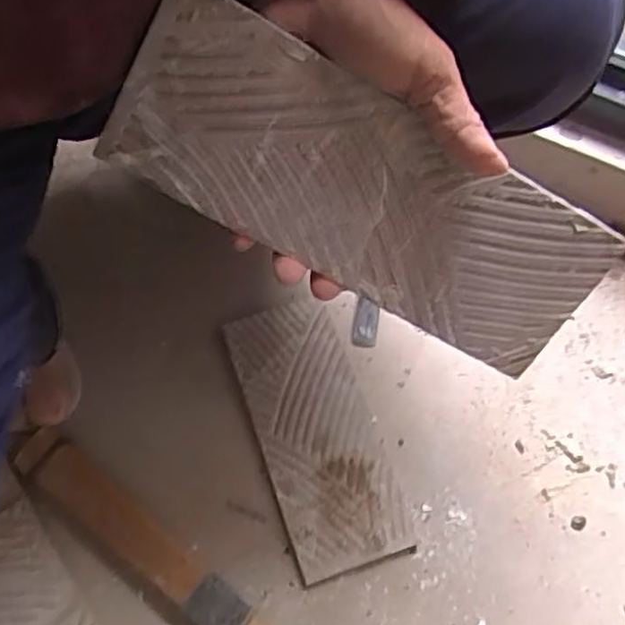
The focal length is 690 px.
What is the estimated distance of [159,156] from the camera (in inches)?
13.03

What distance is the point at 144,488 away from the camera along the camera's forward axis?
55.2 cm

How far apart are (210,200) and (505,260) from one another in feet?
0.50

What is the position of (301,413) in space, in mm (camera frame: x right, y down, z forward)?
(-10, 85, 585)

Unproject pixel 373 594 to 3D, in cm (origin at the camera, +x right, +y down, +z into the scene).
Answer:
(4.7, 21.8, 54.3)

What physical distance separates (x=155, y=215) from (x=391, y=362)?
0.865 ft

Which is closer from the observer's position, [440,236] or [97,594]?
[440,236]

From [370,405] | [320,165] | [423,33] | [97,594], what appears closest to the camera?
[423,33]

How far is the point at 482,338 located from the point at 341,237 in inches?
3.80

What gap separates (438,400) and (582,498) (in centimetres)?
13.8

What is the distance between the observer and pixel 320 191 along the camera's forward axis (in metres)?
0.34

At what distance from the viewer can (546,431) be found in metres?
0.60

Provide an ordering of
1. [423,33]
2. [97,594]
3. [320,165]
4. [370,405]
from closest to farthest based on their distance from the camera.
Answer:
1. [423,33]
2. [320,165]
3. [97,594]
4. [370,405]

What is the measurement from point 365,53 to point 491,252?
0.391 feet

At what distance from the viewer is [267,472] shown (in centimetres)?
56.8

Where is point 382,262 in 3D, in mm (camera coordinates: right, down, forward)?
(36, -26, 357)

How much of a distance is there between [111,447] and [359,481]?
0.20 meters

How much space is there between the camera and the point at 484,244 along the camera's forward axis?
1.164 feet

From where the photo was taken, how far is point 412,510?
56.3 centimetres

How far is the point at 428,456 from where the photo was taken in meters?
0.58

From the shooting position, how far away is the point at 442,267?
1.179ft

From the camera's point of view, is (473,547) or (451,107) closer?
(451,107)

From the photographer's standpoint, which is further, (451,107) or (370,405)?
(370,405)
